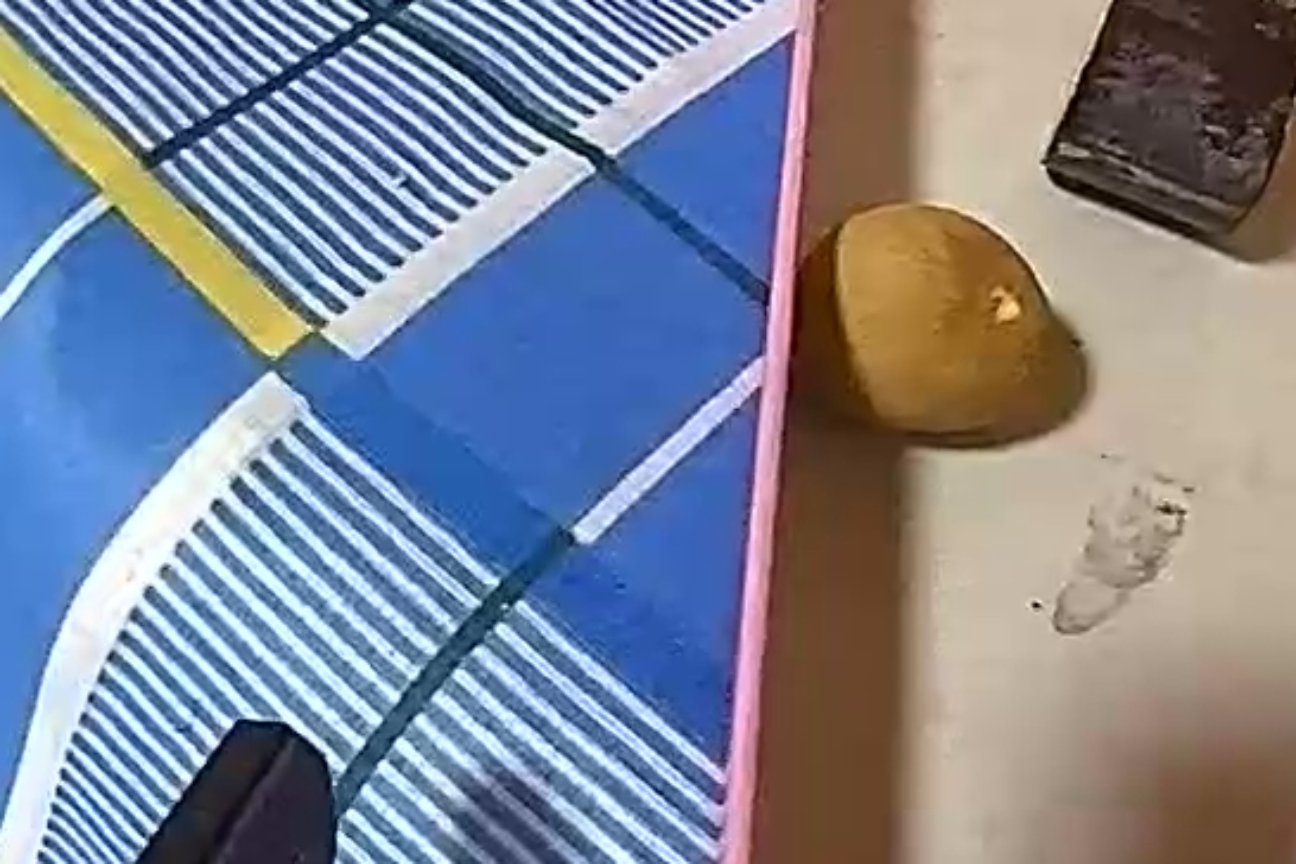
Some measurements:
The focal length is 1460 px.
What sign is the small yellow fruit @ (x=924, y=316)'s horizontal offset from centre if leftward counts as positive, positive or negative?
negative
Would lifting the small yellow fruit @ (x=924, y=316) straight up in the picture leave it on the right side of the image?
yes
